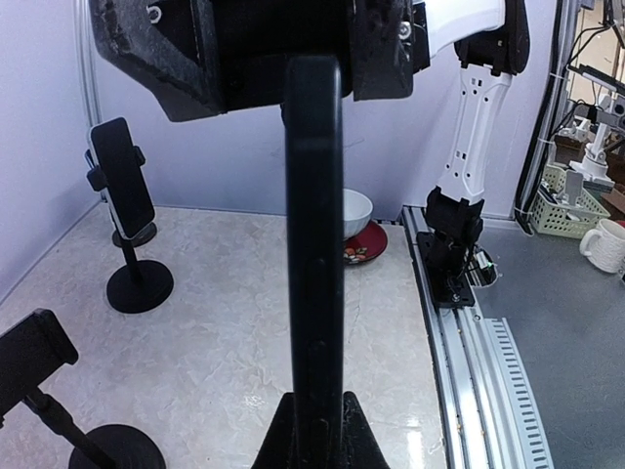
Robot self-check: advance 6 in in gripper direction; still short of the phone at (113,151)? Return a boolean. True
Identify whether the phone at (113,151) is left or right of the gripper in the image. Left.
